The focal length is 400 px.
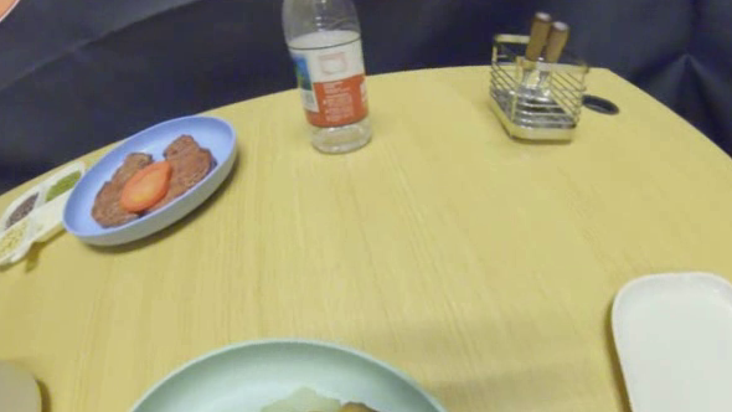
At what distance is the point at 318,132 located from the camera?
38.1 centimetres

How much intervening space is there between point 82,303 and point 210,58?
0.491 m

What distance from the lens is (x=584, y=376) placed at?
0.183 meters

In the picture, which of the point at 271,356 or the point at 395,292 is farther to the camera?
the point at 395,292

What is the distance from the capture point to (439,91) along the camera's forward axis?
504 millimetres

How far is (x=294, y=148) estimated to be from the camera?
421 mm

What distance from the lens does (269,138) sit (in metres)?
0.446

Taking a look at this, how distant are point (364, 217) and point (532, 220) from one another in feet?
0.441

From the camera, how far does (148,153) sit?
1.427ft

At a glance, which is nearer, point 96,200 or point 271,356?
point 271,356

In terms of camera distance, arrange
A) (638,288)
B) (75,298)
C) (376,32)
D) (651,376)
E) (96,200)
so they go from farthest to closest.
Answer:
(376,32) → (96,200) → (75,298) → (638,288) → (651,376)

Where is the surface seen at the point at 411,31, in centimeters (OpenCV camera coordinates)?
(8.0, -35.8, 63.4)

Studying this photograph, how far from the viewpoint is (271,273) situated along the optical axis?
27.7 centimetres

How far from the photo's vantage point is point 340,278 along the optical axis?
0.266 meters

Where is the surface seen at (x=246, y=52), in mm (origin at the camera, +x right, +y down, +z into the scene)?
(-187, -304, 598)

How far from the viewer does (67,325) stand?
0.828 feet

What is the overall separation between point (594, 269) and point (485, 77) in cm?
39.4

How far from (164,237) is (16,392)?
0.203 meters

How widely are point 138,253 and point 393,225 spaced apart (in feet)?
0.739

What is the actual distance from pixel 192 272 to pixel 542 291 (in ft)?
0.839

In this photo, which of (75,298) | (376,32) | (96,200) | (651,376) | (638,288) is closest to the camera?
(651,376)

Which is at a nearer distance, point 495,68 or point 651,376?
point 651,376

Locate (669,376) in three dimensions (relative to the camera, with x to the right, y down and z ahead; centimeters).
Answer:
(18.7, 10.0, 16.6)
